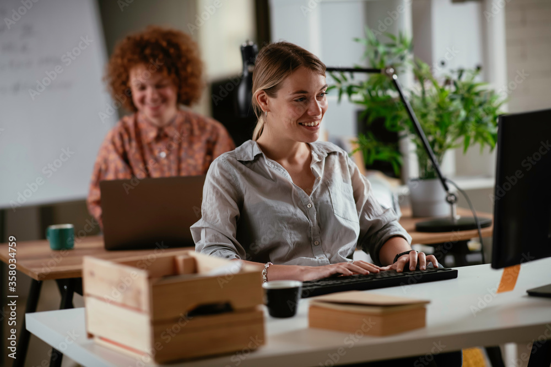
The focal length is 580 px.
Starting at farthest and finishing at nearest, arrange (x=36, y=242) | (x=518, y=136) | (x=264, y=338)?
(x=36, y=242) > (x=518, y=136) > (x=264, y=338)

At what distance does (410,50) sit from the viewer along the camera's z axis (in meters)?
3.02

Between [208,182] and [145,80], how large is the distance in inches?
57.1

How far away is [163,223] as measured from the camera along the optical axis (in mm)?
2082

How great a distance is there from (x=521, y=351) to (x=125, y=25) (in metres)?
2.69

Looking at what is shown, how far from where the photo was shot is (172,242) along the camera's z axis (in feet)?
6.92

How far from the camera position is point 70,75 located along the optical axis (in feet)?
10.4

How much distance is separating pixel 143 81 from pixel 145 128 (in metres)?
0.24

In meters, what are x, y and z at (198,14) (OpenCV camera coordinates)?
(-0.47, -1.03, 3.55)

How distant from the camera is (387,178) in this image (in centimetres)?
369

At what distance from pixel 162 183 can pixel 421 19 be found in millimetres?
2458

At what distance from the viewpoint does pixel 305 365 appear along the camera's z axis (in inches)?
35.1

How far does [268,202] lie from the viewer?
1638mm

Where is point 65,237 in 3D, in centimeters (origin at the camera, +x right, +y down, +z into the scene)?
(-79, 20, 219)

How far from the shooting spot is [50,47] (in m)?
3.12

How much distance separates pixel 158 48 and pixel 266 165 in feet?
5.32

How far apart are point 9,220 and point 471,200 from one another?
9.12 ft

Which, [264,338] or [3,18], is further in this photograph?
[3,18]

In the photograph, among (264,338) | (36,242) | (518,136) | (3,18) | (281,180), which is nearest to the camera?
(264,338)

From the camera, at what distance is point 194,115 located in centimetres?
306

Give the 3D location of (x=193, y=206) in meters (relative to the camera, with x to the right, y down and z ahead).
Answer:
(-0.29, 0.08, 2.07)

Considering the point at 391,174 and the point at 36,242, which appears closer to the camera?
the point at 36,242
